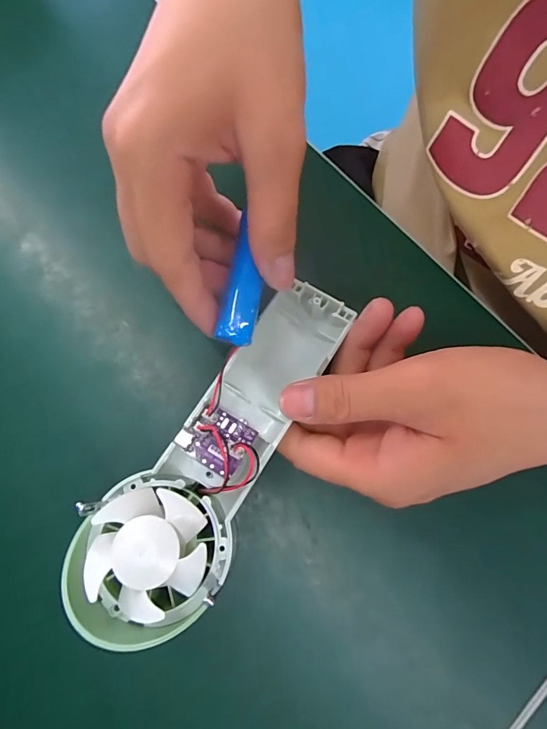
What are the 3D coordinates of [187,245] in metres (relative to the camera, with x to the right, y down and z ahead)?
(-0.035, -0.048, 0.164)

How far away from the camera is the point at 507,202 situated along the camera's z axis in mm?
212

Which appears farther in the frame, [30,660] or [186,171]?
[30,660]

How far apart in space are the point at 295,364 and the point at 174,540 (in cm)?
9.8

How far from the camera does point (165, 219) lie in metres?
0.156

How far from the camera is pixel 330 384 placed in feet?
0.577

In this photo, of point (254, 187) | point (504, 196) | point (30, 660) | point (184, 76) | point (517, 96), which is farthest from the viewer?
point (30, 660)

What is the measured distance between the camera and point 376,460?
0.166 meters

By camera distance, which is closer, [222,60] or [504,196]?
[222,60]

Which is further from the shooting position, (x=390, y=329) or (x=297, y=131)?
(x=390, y=329)

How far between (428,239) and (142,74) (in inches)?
7.88

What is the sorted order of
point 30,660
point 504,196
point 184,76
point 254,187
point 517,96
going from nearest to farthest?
1. point 184,76
2. point 254,187
3. point 517,96
4. point 504,196
5. point 30,660

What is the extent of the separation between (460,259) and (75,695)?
1.494ft

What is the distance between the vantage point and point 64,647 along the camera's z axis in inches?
14.84

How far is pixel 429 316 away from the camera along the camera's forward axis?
0.258m

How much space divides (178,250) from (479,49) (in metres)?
0.156

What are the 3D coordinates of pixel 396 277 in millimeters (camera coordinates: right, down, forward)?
(79, -56, 264)

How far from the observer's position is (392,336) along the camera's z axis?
0.645ft

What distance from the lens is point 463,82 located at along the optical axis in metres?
0.186

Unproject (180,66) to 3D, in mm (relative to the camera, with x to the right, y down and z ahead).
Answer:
(-31, -99, 135)

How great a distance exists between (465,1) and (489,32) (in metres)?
0.017

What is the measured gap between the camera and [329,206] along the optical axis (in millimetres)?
269

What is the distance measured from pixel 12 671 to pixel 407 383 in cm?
42.2
